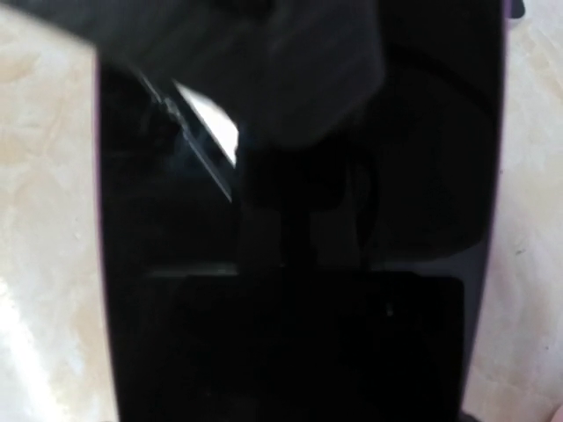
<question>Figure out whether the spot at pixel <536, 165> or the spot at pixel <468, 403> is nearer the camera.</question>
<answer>The spot at pixel <468, 403>.</answer>
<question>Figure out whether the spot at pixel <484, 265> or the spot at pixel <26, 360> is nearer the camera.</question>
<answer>The spot at pixel <26, 360>.</answer>
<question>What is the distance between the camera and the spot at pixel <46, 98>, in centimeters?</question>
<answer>16.7 centimeters.</answer>
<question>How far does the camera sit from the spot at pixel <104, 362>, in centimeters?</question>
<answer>15.0 centimeters.</answer>
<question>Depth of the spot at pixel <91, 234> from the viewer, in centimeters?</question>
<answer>15.9 centimeters.</answer>
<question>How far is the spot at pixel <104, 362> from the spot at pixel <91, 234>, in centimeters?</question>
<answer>4.7 centimeters.</answer>
